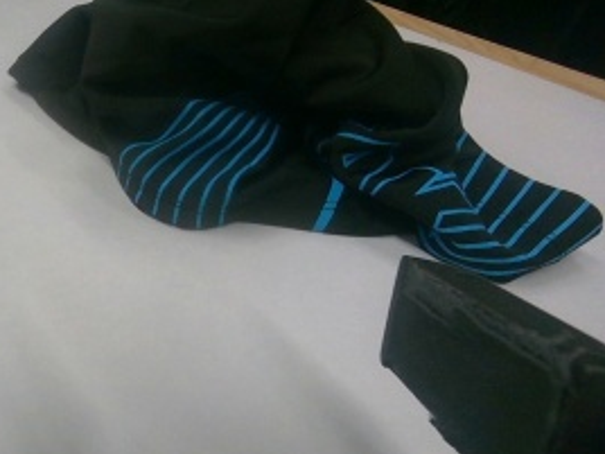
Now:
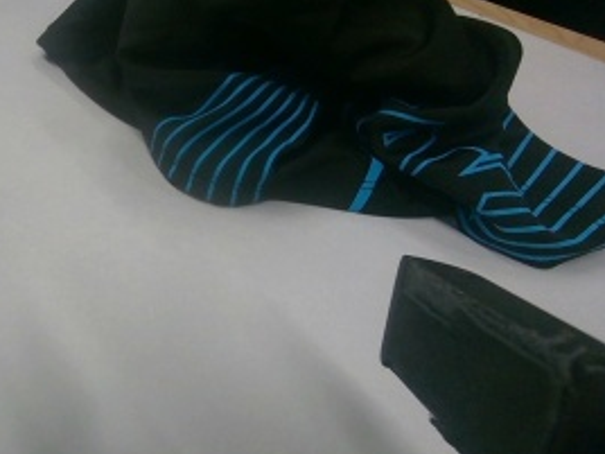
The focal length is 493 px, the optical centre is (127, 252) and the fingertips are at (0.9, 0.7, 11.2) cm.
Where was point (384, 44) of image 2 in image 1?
[337, 70]
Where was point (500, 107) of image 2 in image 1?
[452, 128]
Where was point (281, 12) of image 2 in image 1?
[235, 42]
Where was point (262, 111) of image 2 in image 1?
[224, 136]
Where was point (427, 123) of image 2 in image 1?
[384, 144]
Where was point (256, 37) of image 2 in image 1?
[213, 65]
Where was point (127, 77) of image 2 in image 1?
[93, 106]
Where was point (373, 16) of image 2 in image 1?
[326, 44]
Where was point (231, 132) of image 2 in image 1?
[194, 157]
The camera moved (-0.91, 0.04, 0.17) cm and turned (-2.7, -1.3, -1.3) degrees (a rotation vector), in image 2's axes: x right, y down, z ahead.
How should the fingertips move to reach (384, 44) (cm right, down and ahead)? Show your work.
Same point in image 1: (337, 70)
Lens distortion: small
With the camera's turn undone = (337, 70) rotated by (2.7, 1.3, 1.3) degrees = (359, 46)
Parallax in x = 359 - 384 = -25 px
Pixels from centre = 359 - 127 = 232 px
Depth = (focal length × move right - pixels from centre × move ahead) / parallax = (493 × (-0.91) - 232 × 0.17) / (-25) = (-448.63 - 39.44) / (-25) = -488.07 / (-25) = 19.5 cm
Right of the camera ≈ 10.3 cm
Down from the camera ≈ -8.3 cm
Offset = (right, down, depth) - fingertips = (10.3, -8.3, 19.5) - (0.9, 0.7, 11.2) = (9.4, -9.0, 8.3) cm
Is that point where the fingertips would close? no
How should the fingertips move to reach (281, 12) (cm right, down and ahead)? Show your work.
Same point in image 1: (235, 42)
Lens distortion: small
With the camera's turn undone = (235, 42) rotated by (2.7, 1.3, 1.3) degrees = (254, 15)
Parallax in x = 254 - 281 = -27 px
Pixels from centre = 254 - 127 = 127 px
Depth = (focal length × move right - pixels from centre × move ahead) / parallax = (493 × (-0.91) - 127 × 0.17) / (-27) = (-448.63 - 21.59) / (-27) = -470.22 / (-27) = 17.4 cm
Right of the camera = (x - centre x) × depth / focal length = (281 - 127) × 17.4 / 493 = 5.4 cm
Down from the camera = (y - centre y) × depth / focal length = (12 - 252) × 17.4 / 493 = -8.5 cm
Offset = (right, down, depth) - fingertips = (5.4, -8.5, 17.4) - (0.9, 0.7, 11.2) = (4.5, -9.2, 6.2) cm
Is that point where the fingertips would close? no
